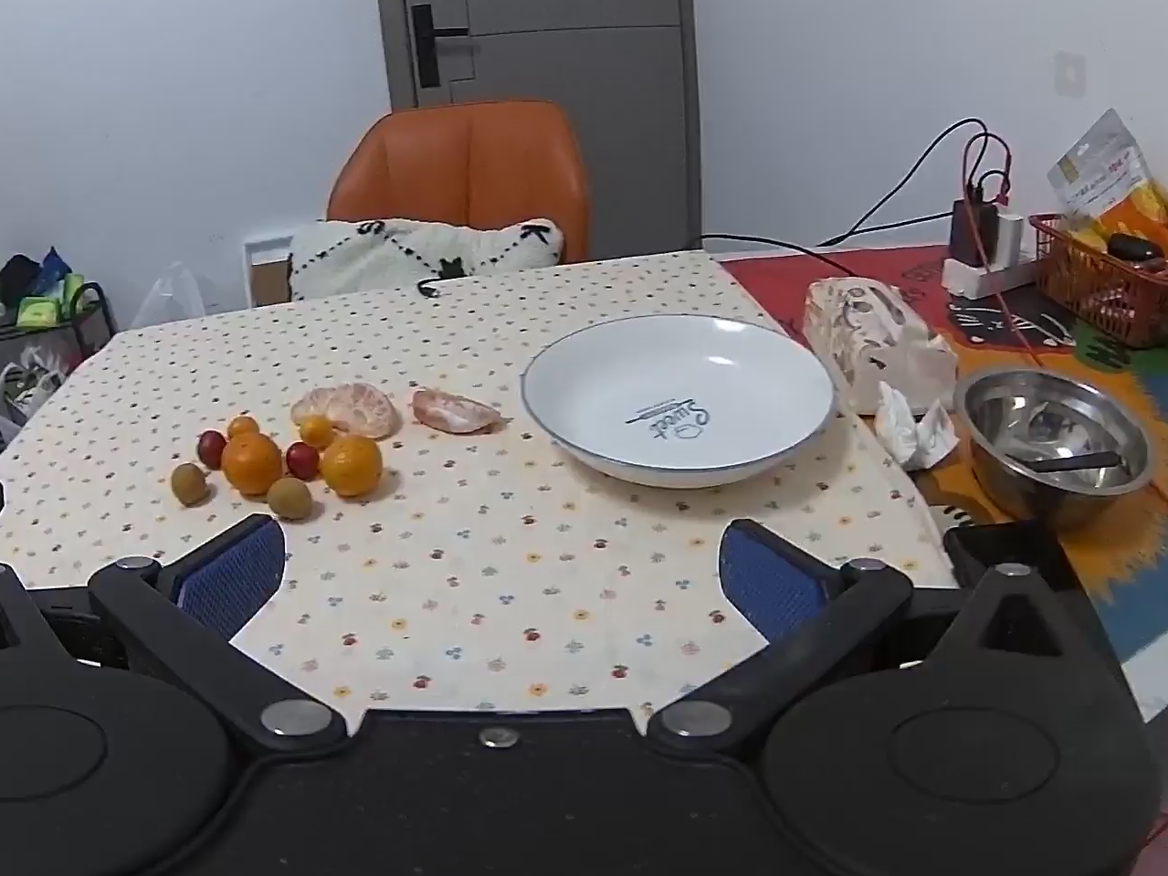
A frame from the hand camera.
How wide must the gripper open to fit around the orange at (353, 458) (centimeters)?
Approx. 4.0 cm

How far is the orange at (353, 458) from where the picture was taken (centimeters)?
Approx. 42.5 cm

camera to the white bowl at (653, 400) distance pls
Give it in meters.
Approx. 0.473 m

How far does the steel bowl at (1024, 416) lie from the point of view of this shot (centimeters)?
Approx. 34.4 cm

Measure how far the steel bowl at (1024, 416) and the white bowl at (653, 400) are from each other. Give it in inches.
Approx. 10.4 in

